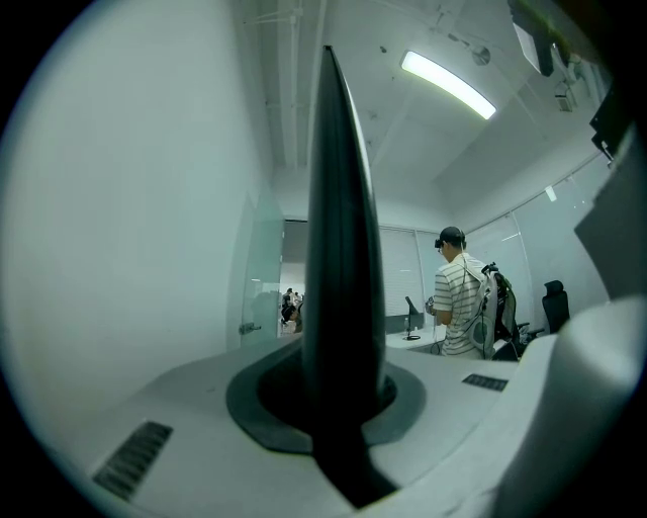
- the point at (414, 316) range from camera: 1.99 metres
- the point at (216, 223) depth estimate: 0.85 metres
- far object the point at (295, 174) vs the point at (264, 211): the point at (295, 174)
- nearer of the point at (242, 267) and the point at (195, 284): the point at (195, 284)
